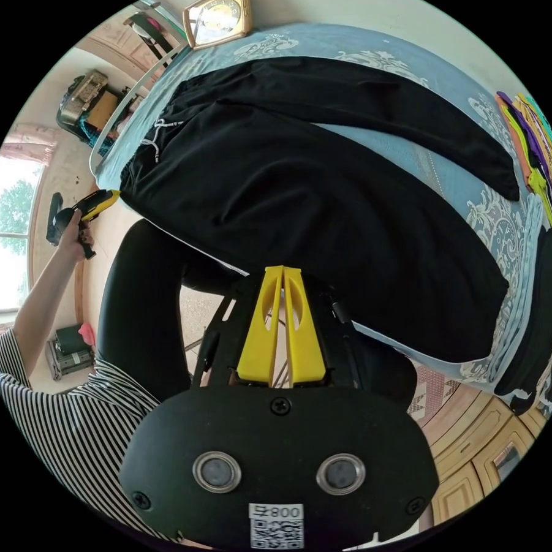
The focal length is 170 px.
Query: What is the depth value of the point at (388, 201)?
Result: 16.7 cm.
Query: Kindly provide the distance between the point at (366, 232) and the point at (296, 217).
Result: 8.5 cm.
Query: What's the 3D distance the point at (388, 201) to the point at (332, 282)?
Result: 12.1 cm.
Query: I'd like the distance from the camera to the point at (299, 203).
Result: 19.6 cm.
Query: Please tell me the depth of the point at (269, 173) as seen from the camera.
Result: 20.1 cm.
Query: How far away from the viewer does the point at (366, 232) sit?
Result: 17.6 cm.
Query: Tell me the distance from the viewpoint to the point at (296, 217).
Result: 19.8 cm.
